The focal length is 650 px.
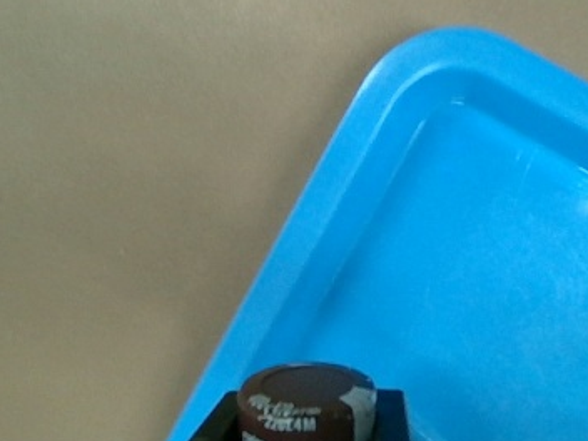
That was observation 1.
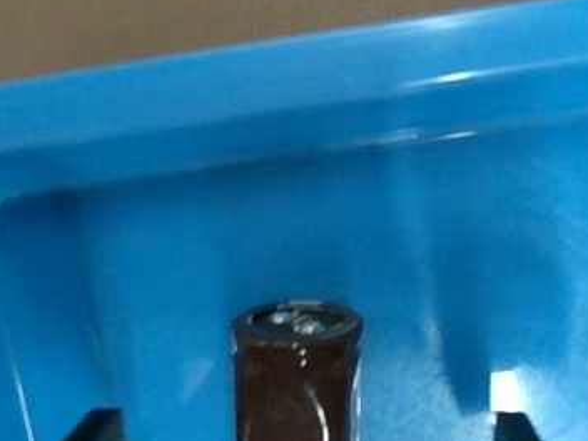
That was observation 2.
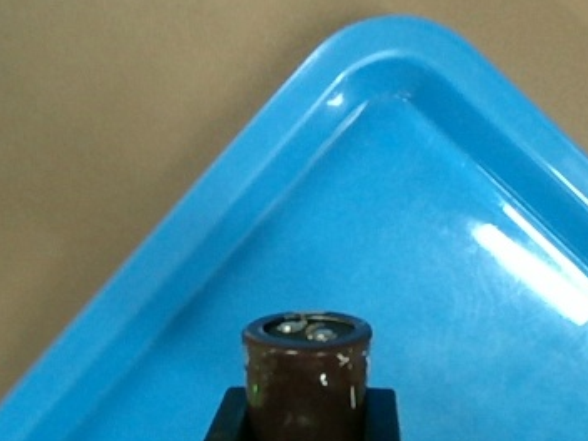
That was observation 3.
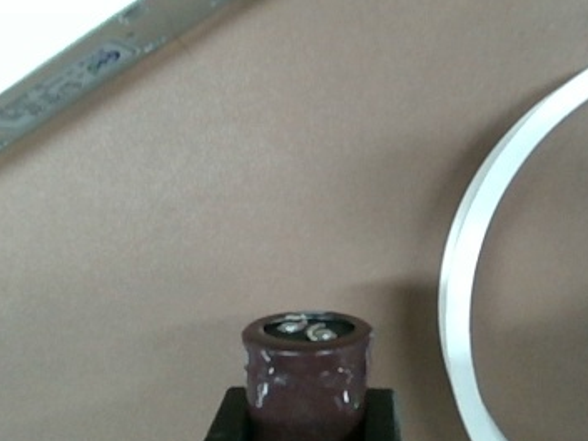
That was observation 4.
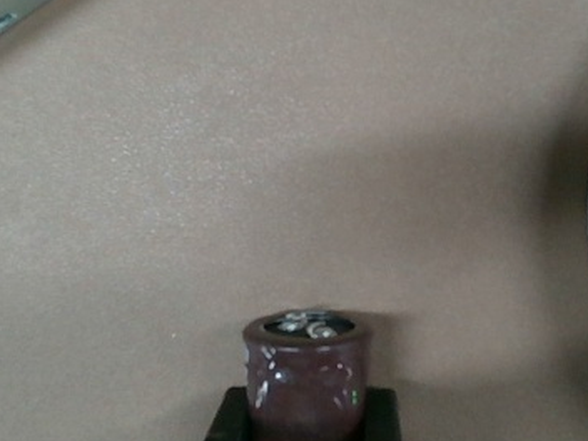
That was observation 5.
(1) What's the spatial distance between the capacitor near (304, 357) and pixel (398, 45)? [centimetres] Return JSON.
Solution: {"estimate_cm": 7.7}
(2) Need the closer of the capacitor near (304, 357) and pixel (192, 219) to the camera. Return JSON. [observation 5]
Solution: {"estimate": "capacitor near (304, 357)"}
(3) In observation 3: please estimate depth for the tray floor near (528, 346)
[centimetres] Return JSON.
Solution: {"estimate_cm": 24.5}
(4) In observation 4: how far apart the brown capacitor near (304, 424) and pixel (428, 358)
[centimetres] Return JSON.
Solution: {"estimate_cm": 7.9}
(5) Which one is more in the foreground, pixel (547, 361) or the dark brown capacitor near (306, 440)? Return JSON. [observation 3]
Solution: {"estimate": "dark brown capacitor near (306, 440)"}
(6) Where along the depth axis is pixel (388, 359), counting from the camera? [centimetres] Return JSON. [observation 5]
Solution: {"estimate_cm": 16.3}
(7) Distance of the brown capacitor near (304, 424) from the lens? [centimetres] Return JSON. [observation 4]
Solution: {"estimate_cm": 14.2}
